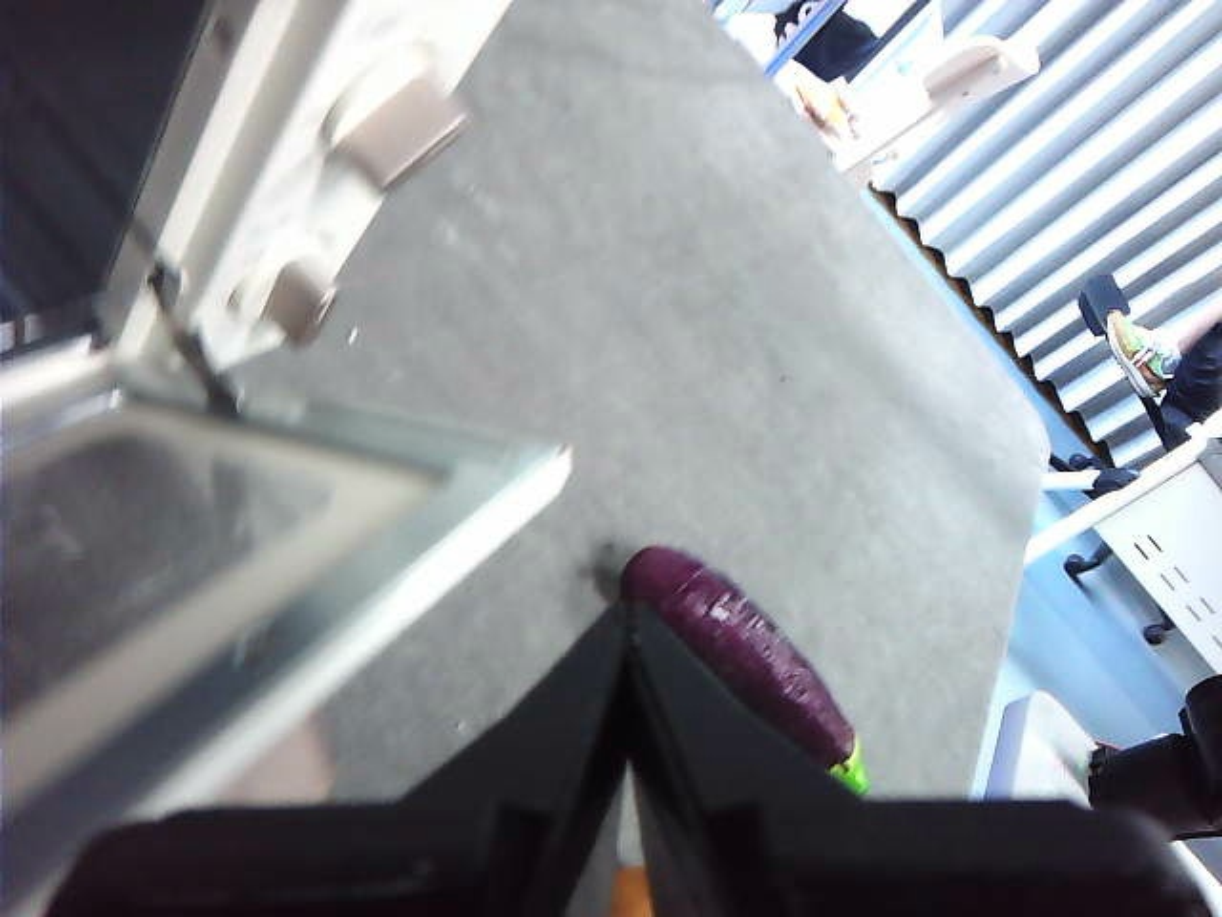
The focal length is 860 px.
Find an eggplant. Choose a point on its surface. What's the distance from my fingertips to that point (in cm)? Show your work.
Where the fingertips would meet: pixel (632, 668), depth ≈ 12.3 cm
Eggplant: pixel (734, 648), depth ≈ 40.2 cm
Forward = object depth − fingertip depth = 40.2 − 12.3 = 27.9 cm
Right of the fingertips ≈ 4.9 cm
Down from the fingertips ≈ 5.8 cm
Total distance = √(forward² + right² + down²) = √(27.9² + 4.9² + 5.8²) = 28.9 cm
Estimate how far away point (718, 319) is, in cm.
60.2
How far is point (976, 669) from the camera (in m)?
0.58
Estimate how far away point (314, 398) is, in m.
0.36
